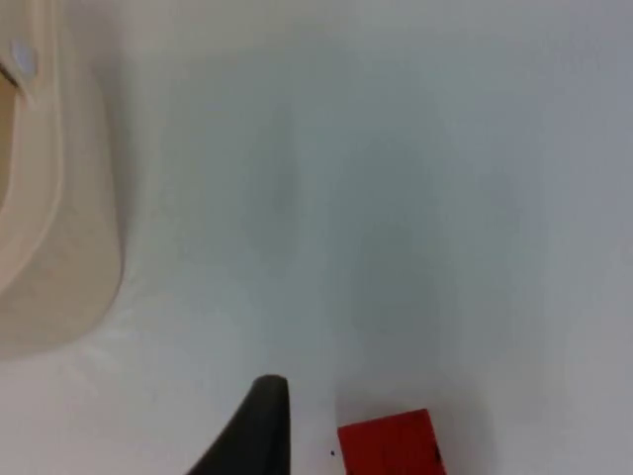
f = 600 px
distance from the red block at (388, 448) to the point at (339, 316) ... 9.8 centimetres
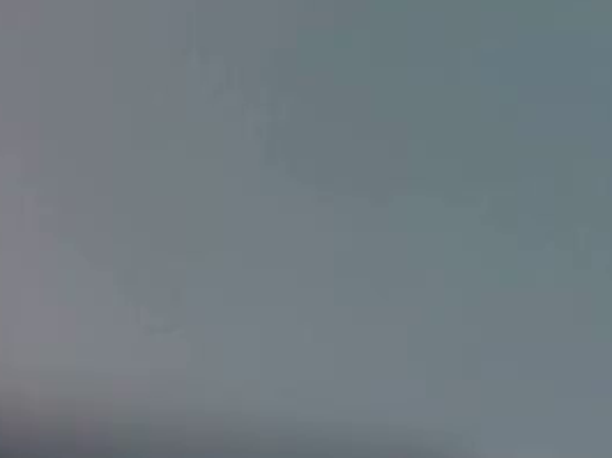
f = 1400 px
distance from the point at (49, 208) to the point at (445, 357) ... 19.7 centimetres
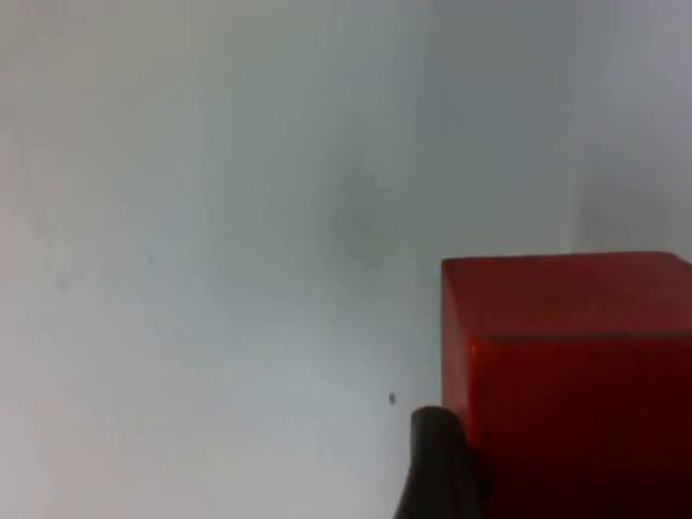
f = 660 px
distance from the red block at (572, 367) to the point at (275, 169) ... 12.7 centimetres
